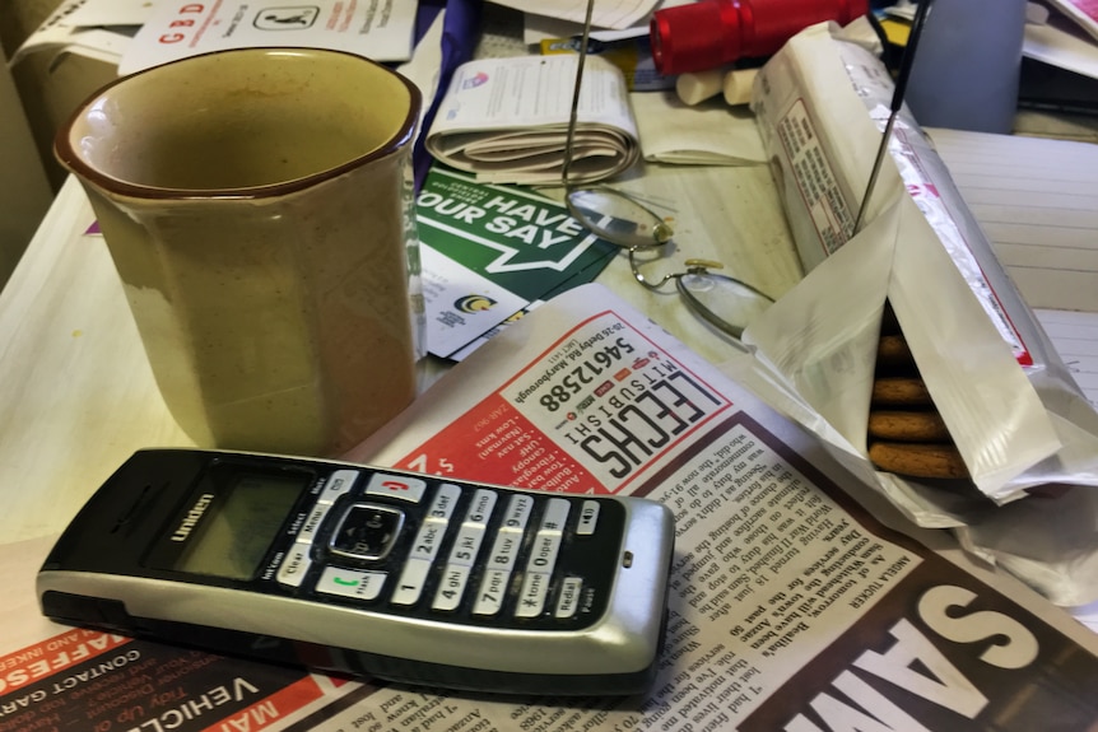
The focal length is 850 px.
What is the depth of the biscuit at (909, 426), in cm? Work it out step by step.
Opposite edges: (868, 426), (945, 426)
Physical size ≈ 2.7 cm
Size in pixels = 945 - 868 = 77 px
Distance = focal length · physical size / size in pixels = 850 · 2.7 / 77 = 29.8 cm
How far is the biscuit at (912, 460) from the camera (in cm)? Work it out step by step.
Opposite edges: (869, 458), (964, 462)
Physical size ≈ 3.3 cm
Size in pixels = √((964 - 869)² + (462 - 458)²) = 95 px
Distance = focal length · physical size / size in pixels = 850 · 3.3 / 95 = 29.5 cm
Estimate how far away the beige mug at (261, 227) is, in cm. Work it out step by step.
Opposite edges: (238, 48), (238, 450)
Physical size ≈ 14.0 cm
Size in pixels = 450 - 48 = 402 px
Distance = focal length · physical size / size in pixels = 850 · 14.0 / 402 = 29.6 cm
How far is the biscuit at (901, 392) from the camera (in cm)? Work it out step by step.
Opposite edges: (872, 392), (928, 392)
Physical size ≈ 2.0 cm
Size in pixels = 928 - 872 = 56 px
Distance = focal length · physical size / size in pixels = 850 · 2.0 / 56 = 30.4 cm
